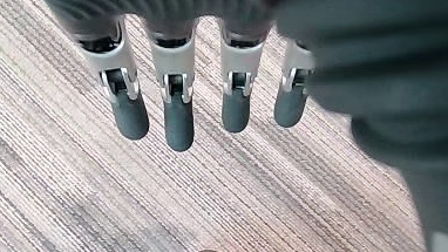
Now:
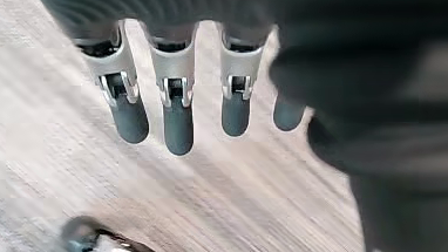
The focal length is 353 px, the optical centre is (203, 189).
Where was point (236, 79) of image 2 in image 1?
on the gripper
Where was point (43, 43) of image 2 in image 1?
hidden
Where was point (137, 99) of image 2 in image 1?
on the gripper
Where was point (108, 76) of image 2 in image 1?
on the gripper
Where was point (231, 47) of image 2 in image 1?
on the gripper
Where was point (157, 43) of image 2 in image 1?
on the gripper
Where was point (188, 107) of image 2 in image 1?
on the gripper
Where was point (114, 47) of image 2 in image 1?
on the gripper
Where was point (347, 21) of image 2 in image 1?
on the gripper
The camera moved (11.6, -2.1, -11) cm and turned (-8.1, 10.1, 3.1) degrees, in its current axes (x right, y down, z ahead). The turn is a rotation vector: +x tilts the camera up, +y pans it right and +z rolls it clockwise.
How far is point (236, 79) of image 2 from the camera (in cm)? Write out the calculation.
In image 1: it moves with the camera, so can't triangulate
Depth ≈ 13.4 cm
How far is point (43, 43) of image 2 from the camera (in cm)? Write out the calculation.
In image 1: hidden, so can't triangulate
Depth ≈ 54.1 cm
